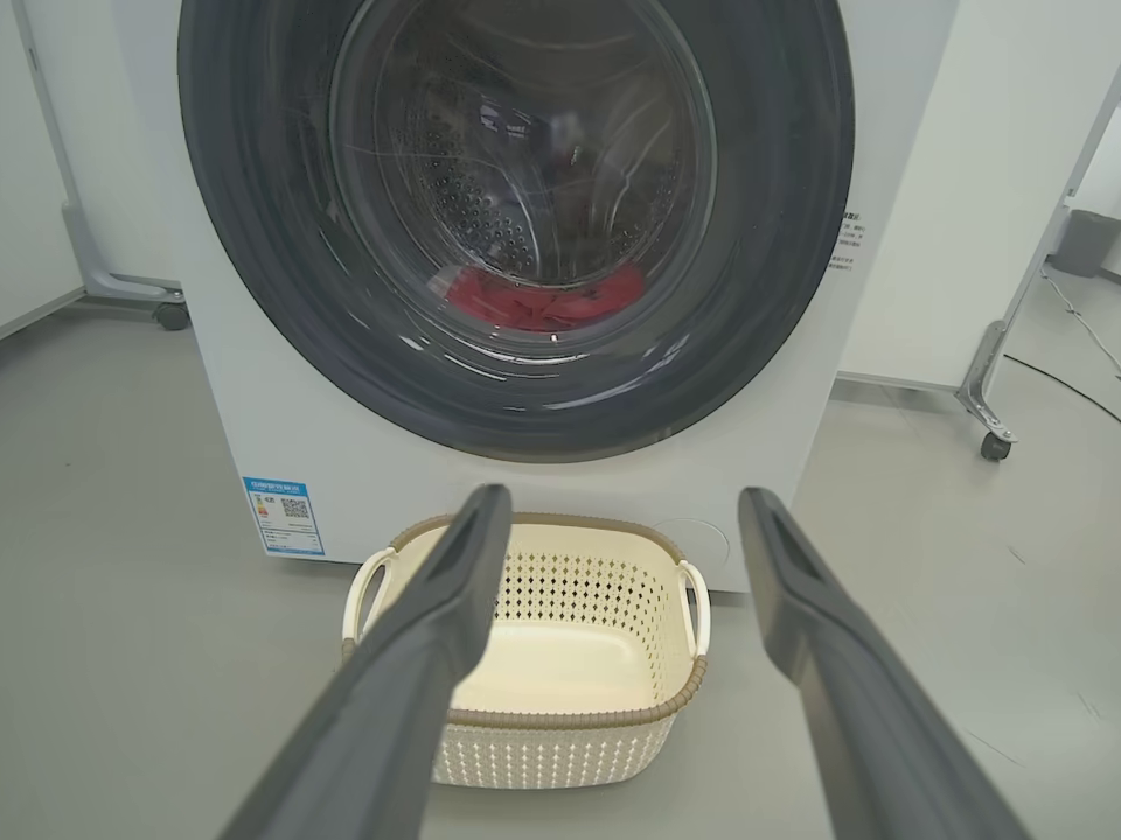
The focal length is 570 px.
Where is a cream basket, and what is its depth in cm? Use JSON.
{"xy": [577, 748], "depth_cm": 43.8}
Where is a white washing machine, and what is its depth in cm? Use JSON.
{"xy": [830, 335], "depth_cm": 51.4}
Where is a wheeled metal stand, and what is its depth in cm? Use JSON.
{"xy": [990, 442], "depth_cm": 115.1}
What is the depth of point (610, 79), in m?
0.43
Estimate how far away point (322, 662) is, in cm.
58.2
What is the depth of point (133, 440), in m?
0.82
